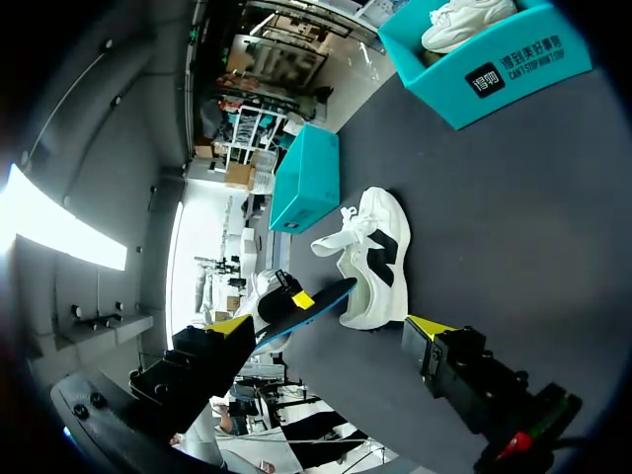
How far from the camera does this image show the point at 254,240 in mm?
2366

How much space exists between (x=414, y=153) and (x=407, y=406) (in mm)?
521

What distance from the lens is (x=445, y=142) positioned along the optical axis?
31.0 cm

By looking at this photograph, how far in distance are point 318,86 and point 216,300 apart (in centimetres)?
533.2

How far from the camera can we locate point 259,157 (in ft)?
9.285

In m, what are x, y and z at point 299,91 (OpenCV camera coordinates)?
(-0.523, -2.656, 2.890)

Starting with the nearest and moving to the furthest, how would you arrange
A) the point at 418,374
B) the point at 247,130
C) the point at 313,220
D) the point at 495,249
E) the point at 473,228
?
the point at 495,249 → the point at 473,228 → the point at 418,374 → the point at 313,220 → the point at 247,130

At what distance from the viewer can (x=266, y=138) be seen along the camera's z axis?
357.8 centimetres

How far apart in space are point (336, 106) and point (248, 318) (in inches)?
135.51

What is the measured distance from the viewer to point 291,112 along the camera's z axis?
2.818m

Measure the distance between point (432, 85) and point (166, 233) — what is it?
5.308 meters

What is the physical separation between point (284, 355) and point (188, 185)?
508.2 centimetres

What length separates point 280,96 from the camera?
265.9 centimetres

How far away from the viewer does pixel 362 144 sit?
0.560 m

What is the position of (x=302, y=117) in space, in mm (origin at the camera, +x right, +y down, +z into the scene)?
(-440, -2060, 2915)

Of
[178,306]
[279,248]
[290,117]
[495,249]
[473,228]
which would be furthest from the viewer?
[178,306]

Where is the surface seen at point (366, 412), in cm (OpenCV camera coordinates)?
(9.3, 42.4, 38.7)

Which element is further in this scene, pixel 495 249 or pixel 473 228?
pixel 473 228

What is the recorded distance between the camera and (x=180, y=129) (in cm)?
303.3

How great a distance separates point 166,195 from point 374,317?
18.124 feet

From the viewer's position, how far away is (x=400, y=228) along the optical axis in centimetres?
37.6

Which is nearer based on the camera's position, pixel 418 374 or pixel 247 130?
pixel 418 374

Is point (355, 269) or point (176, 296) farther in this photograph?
point (176, 296)
